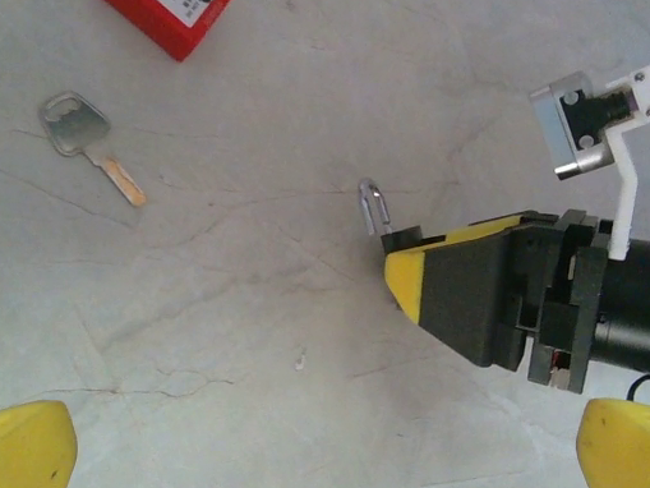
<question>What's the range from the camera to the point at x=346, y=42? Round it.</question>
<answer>Around 11 in</answer>
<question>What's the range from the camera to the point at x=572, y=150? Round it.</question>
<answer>Around 8 in</answer>
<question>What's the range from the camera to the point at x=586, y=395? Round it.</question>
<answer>Around 16 in</answer>
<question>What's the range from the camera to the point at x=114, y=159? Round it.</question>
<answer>Around 8 in</answer>
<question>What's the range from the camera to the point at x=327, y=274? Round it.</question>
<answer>Around 10 in</answer>
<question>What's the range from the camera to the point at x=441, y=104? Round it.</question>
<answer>Around 13 in</answer>
